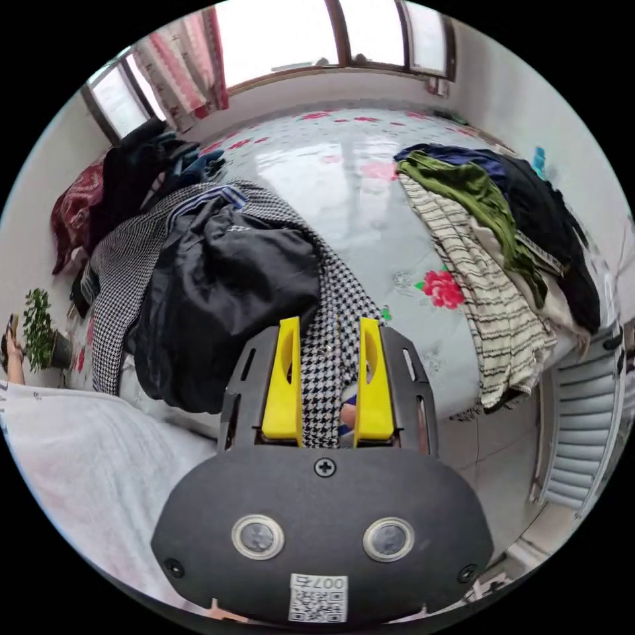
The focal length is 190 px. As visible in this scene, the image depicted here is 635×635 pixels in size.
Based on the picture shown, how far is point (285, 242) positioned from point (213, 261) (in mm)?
121

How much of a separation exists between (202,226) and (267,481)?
418 millimetres

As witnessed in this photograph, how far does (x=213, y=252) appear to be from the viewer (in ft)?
0.856

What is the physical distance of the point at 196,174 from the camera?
425mm

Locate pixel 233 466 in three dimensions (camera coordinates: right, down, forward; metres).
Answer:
(-0.026, 0.043, 0.042)

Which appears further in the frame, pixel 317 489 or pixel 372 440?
pixel 372 440

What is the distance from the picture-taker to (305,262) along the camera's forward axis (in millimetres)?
269

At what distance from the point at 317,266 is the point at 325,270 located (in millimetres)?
13

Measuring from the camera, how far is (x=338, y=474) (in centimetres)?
4.2

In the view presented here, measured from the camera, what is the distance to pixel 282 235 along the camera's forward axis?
0.278 meters

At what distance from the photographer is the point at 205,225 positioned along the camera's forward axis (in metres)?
0.299

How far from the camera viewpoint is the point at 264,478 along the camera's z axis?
40 millimetres

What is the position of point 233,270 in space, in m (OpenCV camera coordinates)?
(-0.128, -0.077, 0.254)

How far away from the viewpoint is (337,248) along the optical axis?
1.108 feet

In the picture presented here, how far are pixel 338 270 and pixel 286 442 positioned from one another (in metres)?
0.255
